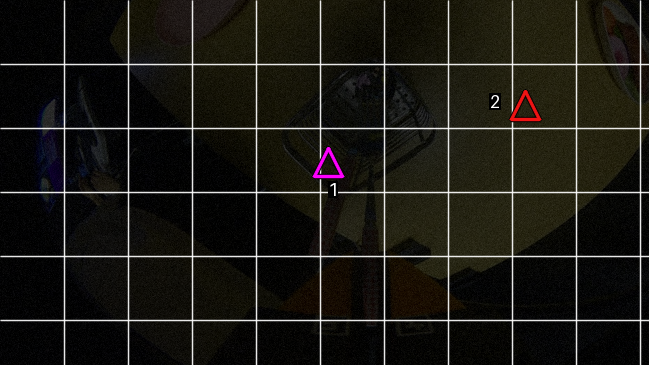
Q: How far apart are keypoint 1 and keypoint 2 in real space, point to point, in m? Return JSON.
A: {"value_m": 0.249}
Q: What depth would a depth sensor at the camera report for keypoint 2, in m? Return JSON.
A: {"value_m": 0.160}
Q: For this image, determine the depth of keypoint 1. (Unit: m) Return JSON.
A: {"value_m": 0.281}
